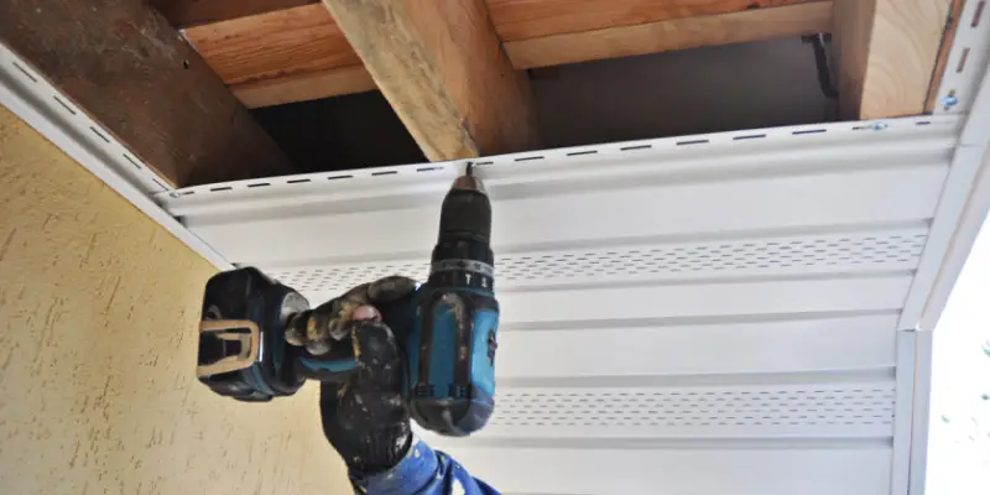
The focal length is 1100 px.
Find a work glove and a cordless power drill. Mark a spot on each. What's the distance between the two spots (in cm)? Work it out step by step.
Work glove: pixel (374, 380), depth ~ 83.7 cm
Cordless power drill: pixel (427, 345), depth ~ 82.2 cm
Difference across the image ~ 5.0 cm
Depth difference = 83.7 - 82.2 = 1.5 cm
Straight-line distance = sqrt(difference across the image**2 + depth difference**2) = sqrt(5.0**2 + 1.5**2) = 5.2 cm
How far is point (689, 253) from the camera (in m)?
1.068
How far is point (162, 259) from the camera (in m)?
1.091
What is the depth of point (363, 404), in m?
0.841
